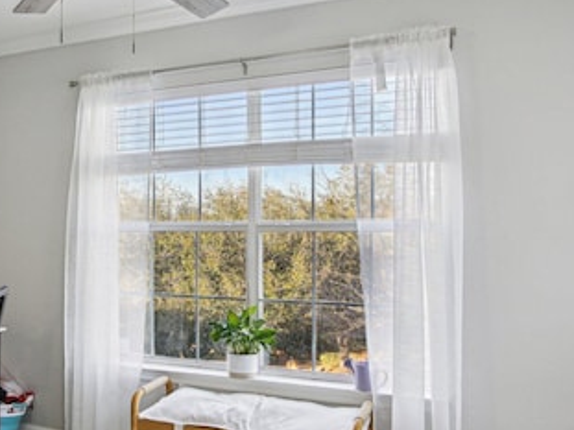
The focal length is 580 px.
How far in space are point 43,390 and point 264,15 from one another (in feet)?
8.73

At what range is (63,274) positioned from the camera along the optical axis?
3.52 metres

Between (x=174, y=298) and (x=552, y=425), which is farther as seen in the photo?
(x=174, y=298)

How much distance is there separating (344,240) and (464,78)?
3.15 feet

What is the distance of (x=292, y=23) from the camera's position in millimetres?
3130

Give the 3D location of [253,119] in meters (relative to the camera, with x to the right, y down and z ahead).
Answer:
(-0.19, -0.52, 3.20)

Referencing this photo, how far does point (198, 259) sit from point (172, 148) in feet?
2.16

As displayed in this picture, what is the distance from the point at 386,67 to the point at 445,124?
1.28 feet

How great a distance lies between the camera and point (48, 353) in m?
3.56

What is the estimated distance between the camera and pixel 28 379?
360 centimetres

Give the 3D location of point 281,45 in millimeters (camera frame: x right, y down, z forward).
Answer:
(-45, -895, 3143)

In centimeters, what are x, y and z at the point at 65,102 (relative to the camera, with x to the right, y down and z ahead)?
(-141, -71, 357)

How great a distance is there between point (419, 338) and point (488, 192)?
2.42ft

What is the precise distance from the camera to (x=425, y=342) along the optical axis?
2.75 metres

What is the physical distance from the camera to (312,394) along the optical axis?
3026 mm

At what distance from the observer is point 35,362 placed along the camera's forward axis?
359 cm

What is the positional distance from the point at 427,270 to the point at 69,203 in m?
2.05

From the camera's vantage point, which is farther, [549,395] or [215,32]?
[215,32]

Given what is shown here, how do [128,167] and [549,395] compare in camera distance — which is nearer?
[549,395]

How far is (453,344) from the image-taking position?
274 centimetres

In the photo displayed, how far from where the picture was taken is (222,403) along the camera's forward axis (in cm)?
289
